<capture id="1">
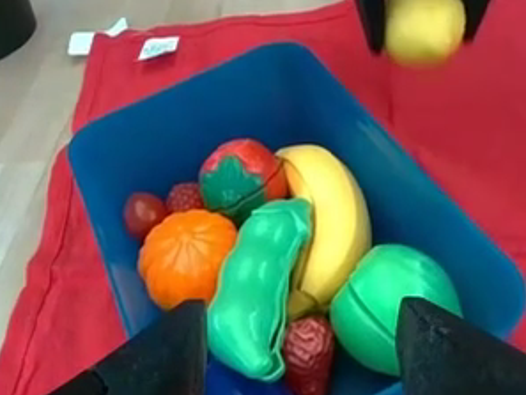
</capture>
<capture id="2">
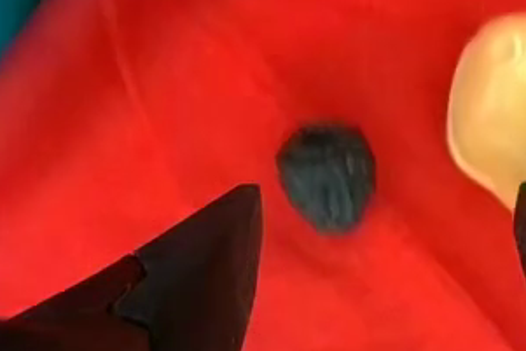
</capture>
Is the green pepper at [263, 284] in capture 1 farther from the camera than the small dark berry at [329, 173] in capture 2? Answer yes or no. yes
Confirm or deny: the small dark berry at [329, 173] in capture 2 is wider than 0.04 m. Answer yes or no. no
